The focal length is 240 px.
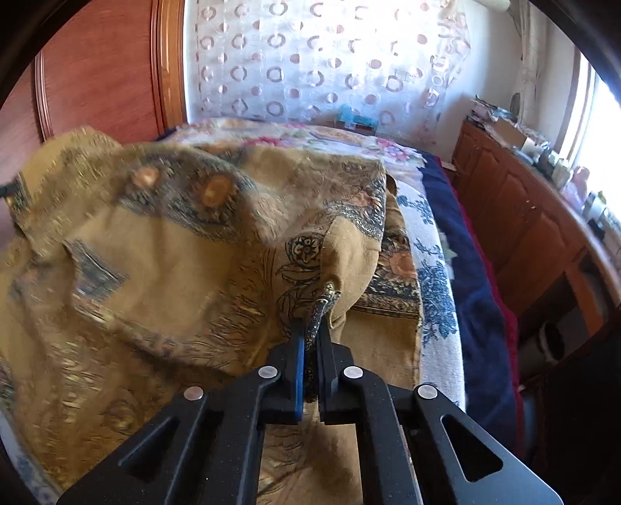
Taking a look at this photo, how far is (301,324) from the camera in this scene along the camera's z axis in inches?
4.42

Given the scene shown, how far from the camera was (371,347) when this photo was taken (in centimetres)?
13.4

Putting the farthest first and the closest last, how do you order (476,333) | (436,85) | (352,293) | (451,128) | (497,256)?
(451,128), (436,85), (497,256), (476,333), (352,293)

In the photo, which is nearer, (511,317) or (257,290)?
(257,290)

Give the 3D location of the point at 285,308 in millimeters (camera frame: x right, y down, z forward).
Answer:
(-12, 23, 133)

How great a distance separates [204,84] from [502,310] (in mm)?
2506

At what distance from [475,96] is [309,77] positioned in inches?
52.63

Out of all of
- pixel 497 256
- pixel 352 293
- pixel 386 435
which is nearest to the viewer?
pixel 386 435

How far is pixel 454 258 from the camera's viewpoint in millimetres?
598

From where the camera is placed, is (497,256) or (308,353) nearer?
(308,353)

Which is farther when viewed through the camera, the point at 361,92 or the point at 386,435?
the point at 361,92

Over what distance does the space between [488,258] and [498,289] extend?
2.672 ft

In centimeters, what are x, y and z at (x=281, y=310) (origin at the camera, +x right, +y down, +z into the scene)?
(-1.5, 2.4, 13.5)

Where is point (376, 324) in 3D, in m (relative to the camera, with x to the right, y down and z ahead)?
(0.042, 0.036, 0.143)

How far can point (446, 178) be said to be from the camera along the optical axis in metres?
1.01

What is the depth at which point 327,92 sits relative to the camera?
1.55 metres

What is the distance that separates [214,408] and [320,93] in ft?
6.78

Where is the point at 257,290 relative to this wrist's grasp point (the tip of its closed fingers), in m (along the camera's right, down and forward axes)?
(-0.033, -0.022, 0.021)

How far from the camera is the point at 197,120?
1862mm

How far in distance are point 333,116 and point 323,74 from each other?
0.38 metres

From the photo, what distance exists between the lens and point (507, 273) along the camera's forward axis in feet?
3.10

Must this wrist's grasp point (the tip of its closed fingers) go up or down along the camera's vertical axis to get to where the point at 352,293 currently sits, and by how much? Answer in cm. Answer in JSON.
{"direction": "up", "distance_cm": 2.2}

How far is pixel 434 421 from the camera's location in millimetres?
52

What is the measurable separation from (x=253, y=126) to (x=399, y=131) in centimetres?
117.5

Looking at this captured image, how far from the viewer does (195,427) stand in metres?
0.05

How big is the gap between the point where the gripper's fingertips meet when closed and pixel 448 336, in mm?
95

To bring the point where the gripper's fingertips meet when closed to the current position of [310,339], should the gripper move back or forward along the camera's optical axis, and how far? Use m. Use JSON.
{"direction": "back", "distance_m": 0.026}
